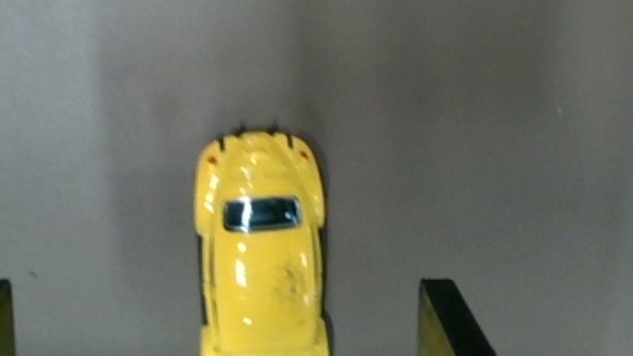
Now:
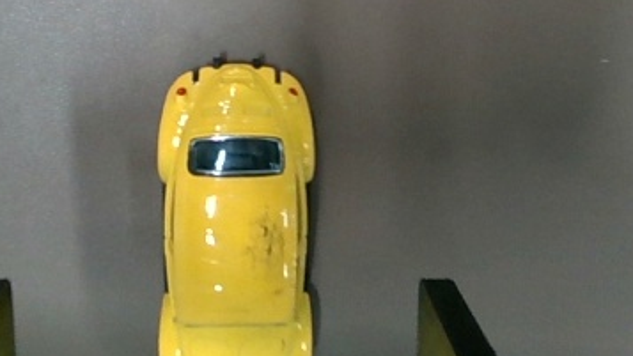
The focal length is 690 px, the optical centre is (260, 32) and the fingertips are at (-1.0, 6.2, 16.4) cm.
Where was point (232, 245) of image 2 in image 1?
[262, 286]
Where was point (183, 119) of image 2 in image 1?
[214, 182]
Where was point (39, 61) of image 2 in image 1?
[87, 136]
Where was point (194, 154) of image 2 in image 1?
[225, 214]
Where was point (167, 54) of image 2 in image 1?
[195, 123]
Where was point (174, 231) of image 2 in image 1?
[212, 276]
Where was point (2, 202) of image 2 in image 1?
[61, 258]
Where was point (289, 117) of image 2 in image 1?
[302, 177]
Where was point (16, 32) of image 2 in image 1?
[68, 115]
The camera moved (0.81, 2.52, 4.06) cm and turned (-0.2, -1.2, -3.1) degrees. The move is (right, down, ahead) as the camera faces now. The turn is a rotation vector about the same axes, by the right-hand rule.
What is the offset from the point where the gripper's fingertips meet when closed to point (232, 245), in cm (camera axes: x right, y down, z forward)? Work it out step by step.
In image 1: (262, 286)
Lens distortion: small
Corrected for the turn = (262, 286) rotated by (0.2, 1.2, 3.1) degrees = (263, 283)
Parallax in y = 283 - 245 = 38 px
Pixels from centre = 283 - 32 = 251 px
Depth = (focal length * move down - pixels from centre * move ahead) / parallax = (690 * 2.52 - 251 * 4.06) / 38 = (1738.8 - 1019.06) / 38 = 719.74 / 38 = 18.9 cm
Right of the camera = (x - centre x) * depth / focal length = (232 - 260) * 18.9 / 690 = -0.8 cm
Down from the camera = (y - centre y) * depth / focal length = (245 - 32) * 18.9 / 690 = 5.8 cm
From the fingertips = (right, down, depth) - fingertips = (-0.8, 5.8, 18.9) - (-1.0, 6.2, 16.4) = (0.2, -0.4, 2.5) cm
Would the fingertips close on that exact spot? no
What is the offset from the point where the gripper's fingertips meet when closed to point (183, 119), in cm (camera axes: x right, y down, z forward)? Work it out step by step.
In image 1: (214, 182)
Lens distortion: small
Corrected for the turn = (214, 182) rotated by (0.2, 1.2, 3.1) degrees = (221, 177)
Parallax in y = 177 - 119 = 58 px
Pixels from centre = 177 - 32 = 145 px
Depth = (focal length * move down - pixels from centre * move ahead) / parallax = (690 * 2.52 - 145 * 4.06) / 58 = (1738.8 - 588.7) / 58 = 1150.1 / 58 = 19.8 cm
Right of the camera = (x - centre x) * depth / focal length = (183 - 260) * 19.8 / 690 = -2.2 cm
Down from the camera = (y - centre y) * depth / focal length = (119 - 32) * 19.8 / 690 = 2.5 cm
From the fingertips = (right, down, depth) - fingertips = (-2.2, 2.5, 19.8) - (-1.0, 6.2, 16.4) = (-1.2, -3.7, 3.4) cm
Would the fingertips close on that exact spot? no
